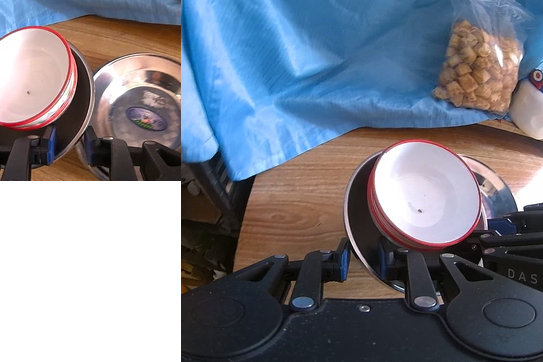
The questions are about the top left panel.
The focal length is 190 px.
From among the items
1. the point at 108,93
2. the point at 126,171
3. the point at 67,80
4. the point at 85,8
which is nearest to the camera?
the point at 126,171

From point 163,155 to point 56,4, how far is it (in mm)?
304

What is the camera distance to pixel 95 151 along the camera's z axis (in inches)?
3.87

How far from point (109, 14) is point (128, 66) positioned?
0.113 metres

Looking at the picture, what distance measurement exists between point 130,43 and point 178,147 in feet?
0.558

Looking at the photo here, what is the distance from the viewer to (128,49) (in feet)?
0.943

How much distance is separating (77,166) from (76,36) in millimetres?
201

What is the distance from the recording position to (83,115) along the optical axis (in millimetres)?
127

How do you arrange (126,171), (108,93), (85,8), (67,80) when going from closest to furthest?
(126,171) → (67,80) → (108,93) → (85,8)

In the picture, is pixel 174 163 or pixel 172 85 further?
pixel 172 85

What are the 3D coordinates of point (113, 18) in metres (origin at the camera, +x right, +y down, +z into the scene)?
(0.042, -0.126, 0.327)

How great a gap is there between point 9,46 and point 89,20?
8.42 inches

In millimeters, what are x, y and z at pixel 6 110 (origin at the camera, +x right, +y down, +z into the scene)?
(-60, 15, 132)

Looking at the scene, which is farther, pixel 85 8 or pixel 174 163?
pixel 85 8

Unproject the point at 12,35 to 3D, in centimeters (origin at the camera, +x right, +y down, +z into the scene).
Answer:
(-6.0, -4.3, 14.0)

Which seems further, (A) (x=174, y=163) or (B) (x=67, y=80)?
(B) (x=67, y=80)

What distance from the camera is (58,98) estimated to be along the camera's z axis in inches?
4.44

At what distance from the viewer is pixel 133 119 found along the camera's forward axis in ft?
0.715

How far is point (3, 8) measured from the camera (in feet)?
0.979

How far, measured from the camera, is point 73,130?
0.124 meters

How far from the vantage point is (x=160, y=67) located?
0.229 m

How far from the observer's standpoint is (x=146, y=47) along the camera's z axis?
287 mm

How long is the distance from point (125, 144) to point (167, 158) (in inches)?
0.89
